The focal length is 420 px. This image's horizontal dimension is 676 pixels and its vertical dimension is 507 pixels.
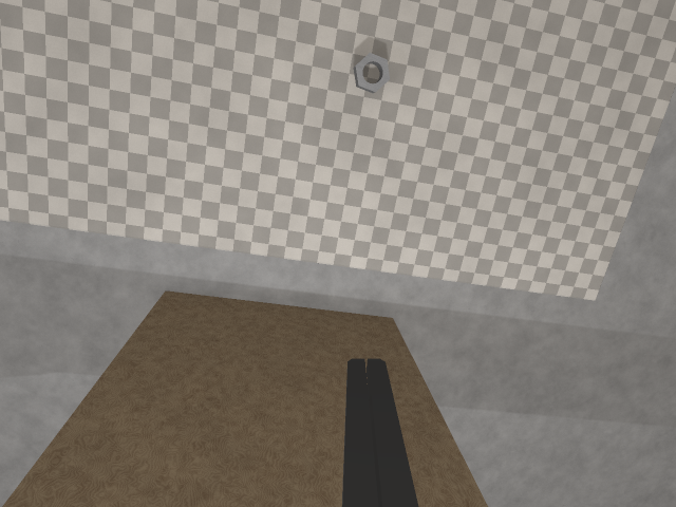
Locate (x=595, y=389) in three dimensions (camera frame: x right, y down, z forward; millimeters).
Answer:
(793, 419, 1304)

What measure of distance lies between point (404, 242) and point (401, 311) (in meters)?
0.788

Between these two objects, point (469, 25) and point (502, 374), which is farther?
point (502, 374)

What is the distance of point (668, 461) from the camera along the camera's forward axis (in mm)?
1425

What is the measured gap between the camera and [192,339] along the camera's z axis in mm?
874

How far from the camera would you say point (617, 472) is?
1418 millimetres

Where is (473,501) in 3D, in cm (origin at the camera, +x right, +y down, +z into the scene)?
(19.2, 35.0, 59.7)

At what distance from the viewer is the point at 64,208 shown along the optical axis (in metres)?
0.356

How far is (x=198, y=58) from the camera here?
1.090ft

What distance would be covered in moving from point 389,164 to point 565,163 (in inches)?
6.48

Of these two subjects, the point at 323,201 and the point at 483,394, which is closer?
the point at 323,201

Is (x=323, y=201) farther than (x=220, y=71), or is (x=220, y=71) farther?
(x=323, y=201)

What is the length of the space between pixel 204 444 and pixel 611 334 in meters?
1.187

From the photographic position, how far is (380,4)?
0.334 m

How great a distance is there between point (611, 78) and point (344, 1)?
0.788 feet

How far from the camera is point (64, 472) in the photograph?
1.726ft

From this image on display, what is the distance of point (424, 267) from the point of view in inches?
15.93

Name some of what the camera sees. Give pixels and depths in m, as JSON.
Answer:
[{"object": "nut", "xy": [382, 73], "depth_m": 0.336}]
